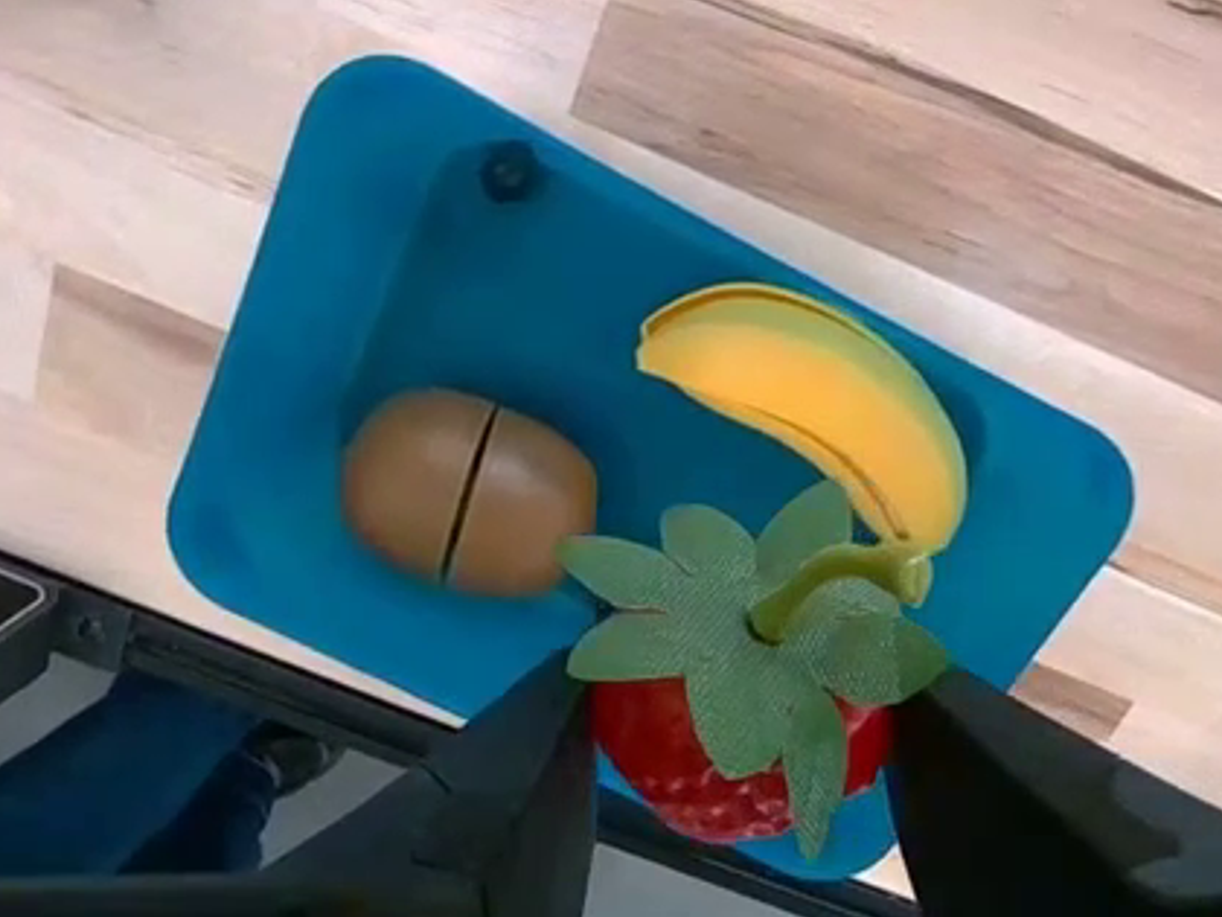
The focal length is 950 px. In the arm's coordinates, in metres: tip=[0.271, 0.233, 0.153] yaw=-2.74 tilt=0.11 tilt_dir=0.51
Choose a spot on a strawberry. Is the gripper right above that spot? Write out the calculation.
Strawberry: at (723, 810)
Spot straight below the gripper: (753, 680)
Gap right in the image ~ -0.003 m
Gap up in the image ~ -0.004 m
Image right, in the arm's axes = (cos(yaw), sin(yaw)) = (cos(-2.74), sin(-2.74)) = (-0.920, -0.391)
Image up, in the arm's axes = (-sin(yaw), cos(yaw)) = (0.391, -0.920)
Move = gap right * image right + gap up * image up = -0.003 * (-0.920, -0.391) + (-0.004) * (0.391, -0.920) = (0.001, 0.005) m
New position = tip + move = (0.271, 0.233) + (0.001, 0.005) = (0.272, 0.238) m
Length of the move = sqrt(0.001**2 + 0.005**2) = 0.005 m
Lined up (within 0.02 m)? 0.005 < 0.02, so yes
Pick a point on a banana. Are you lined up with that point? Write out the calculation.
Banana: at (749, 344)
Spot straight below the gripper: (753, 680)
Gap right in the image ~ -0.005 m
Gap up in the image ~ 0.014 m
Image right, in the arm's axes = (cos(yaw), sin(yaw)) = (cos(-2.74), sin(-2.74)) = (-0.920, -0.391)
Image up, in the arm's axes = (-sin(yaw), cos(yaw)) = (0.391, -0.920)
Move = gap right * image right + gap up * image up = -0.005 * (-0.920, -0.391) + 0.014 * (0.391, -0.920) = (0.010, -0.011) m
New position = tip + move = (0.271, 0.233) + (0.010, -0.011) = (0.281, 0.222) m
Length of the move = sqrt(0.010**2 + (-0.011)**2) = 0.015 m
Lined up (within 0.02 m)? 0.015 < 0.02, so yes
